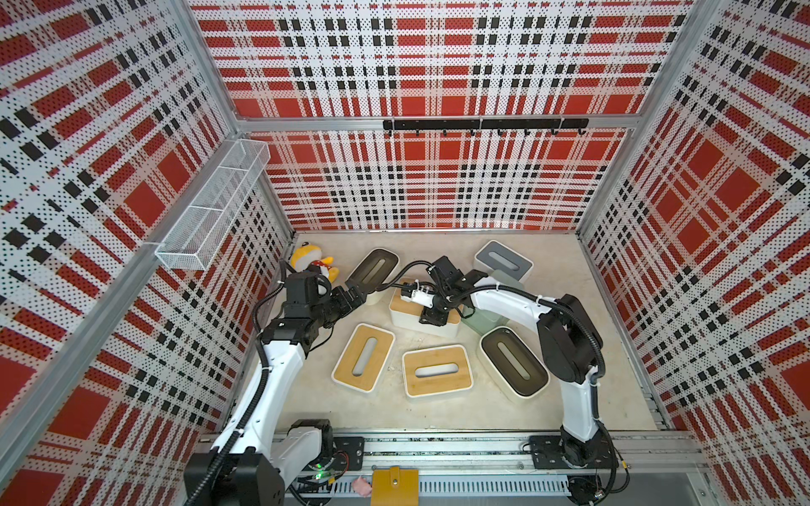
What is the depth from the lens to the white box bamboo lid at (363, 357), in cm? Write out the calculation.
Physical size ≈ 17.6 cm
Opposite edges: (352, 388), (374, 326)
Apparent size = √((374 - 352)² + (388 - 326)²) = 66 px
Focal length ≈ 310 px
Depth = focal length · physical size / apparent size = 310 · 17.6 / 66 = 82.7 cm
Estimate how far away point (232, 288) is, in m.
0.918
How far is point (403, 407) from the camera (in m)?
0.820
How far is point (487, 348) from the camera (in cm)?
85.3
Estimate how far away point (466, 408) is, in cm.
82.2
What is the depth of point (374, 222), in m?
1.271
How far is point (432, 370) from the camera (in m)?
0.856
